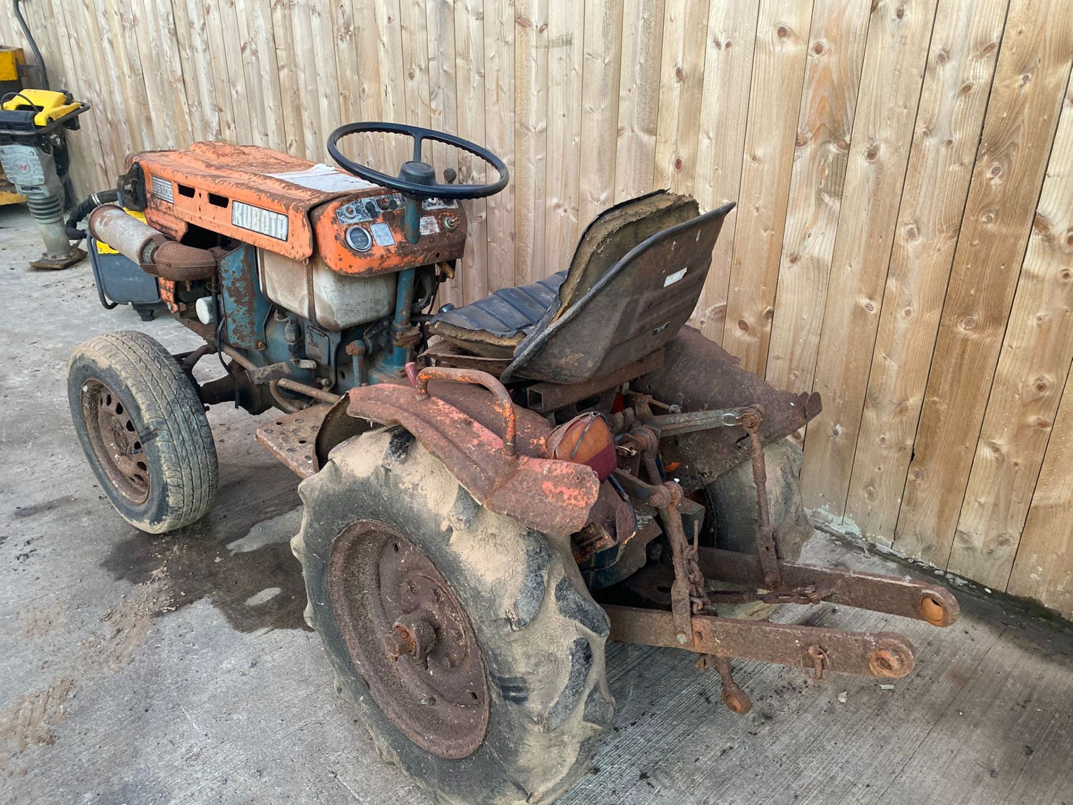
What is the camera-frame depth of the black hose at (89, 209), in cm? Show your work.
Edges: (114, 189), (69, 239)
Real size across the view ≈ 30.8 cm
Apparent size = √((114 − 69)² + (239 − 189)²) = 67 px
Focal length ≈ 790 px
Depth = focal length × real size / apparent size = 790 × 30.8 / 67 = 363.2 cm
